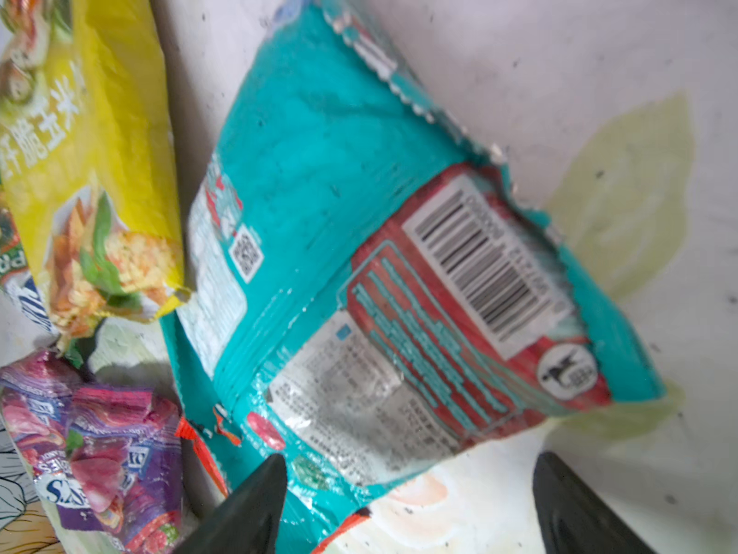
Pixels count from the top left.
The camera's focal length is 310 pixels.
- Would the lens need a longer focus distance for the yellow packet at (79, 122) than for the teal packet at (393, 324)?
= yes
- Is the sign of range_to(the teal packet at (393, 324)) minus range_to(the yellow packet at (79, 122)) positive or negative?
= negative
- Shove the teal packet at (393, 324) toward the yellow packet at (79, 122): does it go right or left in this picture?
= left
- If the arm on the image's left takes whichever of the two is further left, which does it take, the teal packet at (393, 324) or the yellow packet at (79, 122)?
= the yellow packet
